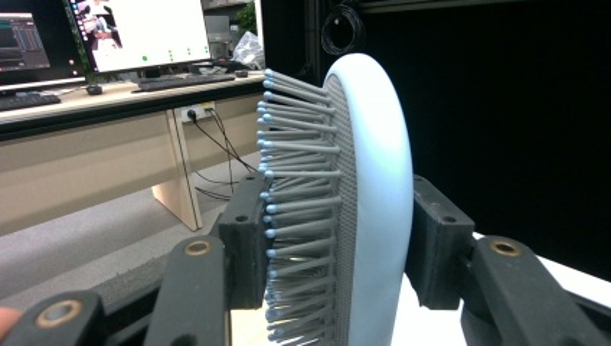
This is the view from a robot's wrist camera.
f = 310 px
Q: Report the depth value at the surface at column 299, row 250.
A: Close to 9.0 centimeters.
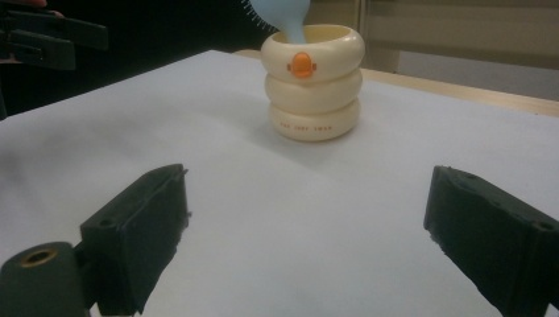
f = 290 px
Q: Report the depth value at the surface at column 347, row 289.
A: Close to 17.2 centimeters.
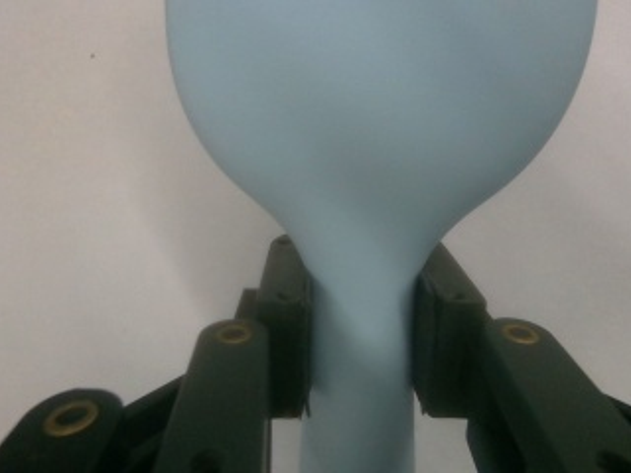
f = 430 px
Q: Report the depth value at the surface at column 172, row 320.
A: Close to 15.8 centimeters.
